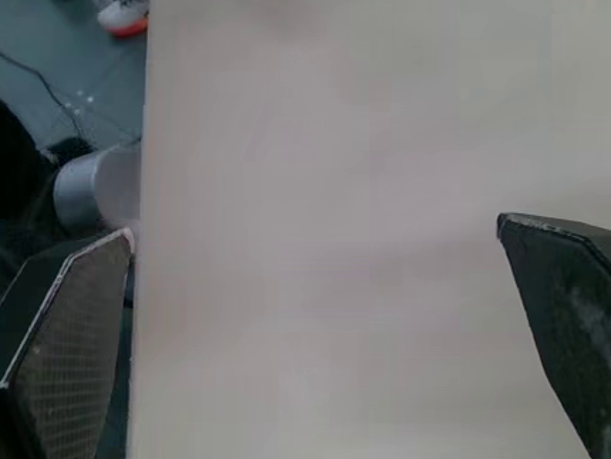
### What's the camera depth reading for point (x=151, y=88)? In centimeters, please.
Approximately 29.7 centimetres

### How far from point (x=252, y=36) is point (x=157, y=338)? In centimeters, please.
Approximately 16.8 centimetres

### Need depth of point (x=252, y=36) from the camera. In centimeters, please.
Approximately 29.5 centimetres

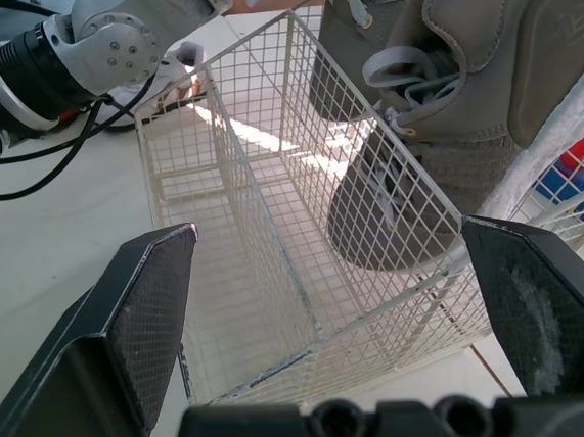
### What's the camera depth reading for point (x=210, y=344)? In centimeters, please.
Approximately 32.3 centimetres

### How far from point (x=208, y=297) is point (x=182, y=273)? In centimeters, please.
Approximately 26.9 centimetres

### Need depth of point (x=182, y=273) from the camera. In centimeters, please.
Approximately 9.3 centimetres

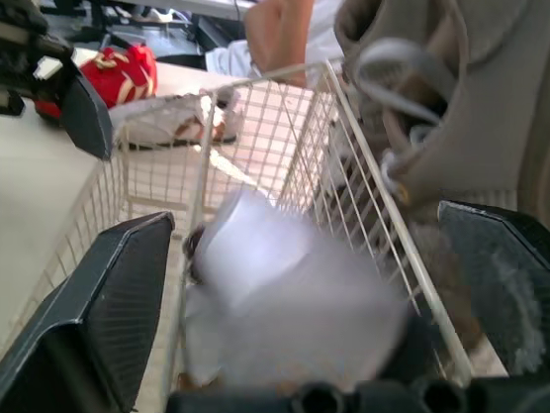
### What's the camera depth reading for point (x=154, y=141)? In centimeters, please.
Approximately 43.9 centimetres

### How far from point (x=123, y=251) is point (x=389, y=208)? In centimeters, please.
Approximately 9.3 centimetres

### Need depth of point (x=389, y=208) from the camera. In centimeters, please.
Approximately 13.4 centimetres

